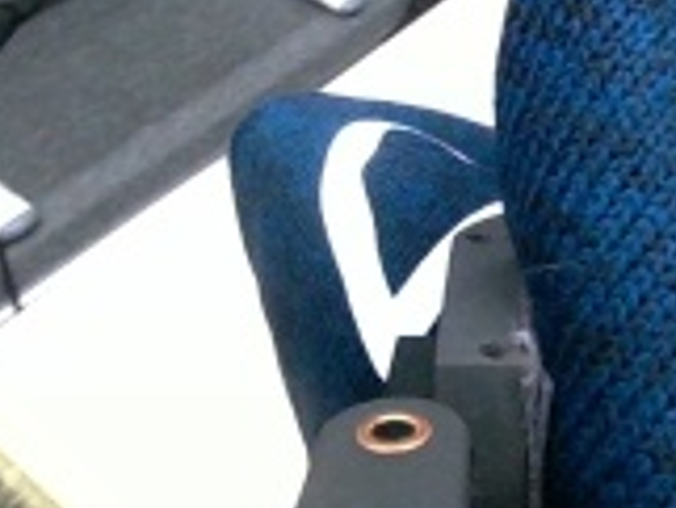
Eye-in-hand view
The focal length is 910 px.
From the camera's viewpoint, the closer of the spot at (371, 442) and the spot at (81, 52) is the spot at (371, 442).
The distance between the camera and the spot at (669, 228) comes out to 7.6 cm.
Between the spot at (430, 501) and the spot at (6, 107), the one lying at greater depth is the spot at (6, 107).
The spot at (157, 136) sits 173.2 cm from the camera.
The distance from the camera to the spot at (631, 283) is 7.6 cm.
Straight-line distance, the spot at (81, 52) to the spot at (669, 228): 197.5 cm.
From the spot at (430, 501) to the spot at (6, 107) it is 191.7 cm.
